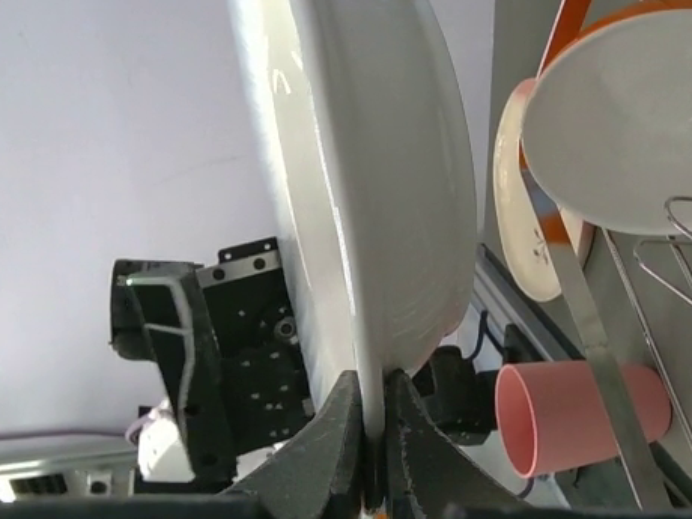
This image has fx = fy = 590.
Guess how far the bowl at x=664, y=110 is from the lens. Measure in cm.

26.0

how far is point x=209, y=124 from point x=608, y=151 in real life
Measure in cm.

58.1

Find the depth of point x=62, y=59. Measure in cm.

71.7

So is point x=23, y=50 further from the camera than 200 centimeters, would you say?

no

Distance of point x=608, y=151 from the lens (cm)?

27.6

Please determine how far apart point x=340, y=462 and the bowl at x=664, y=110 are. Measure in cm.

24.6

What's the range from the camera to point x=301, y=501 (cm)?

7.1

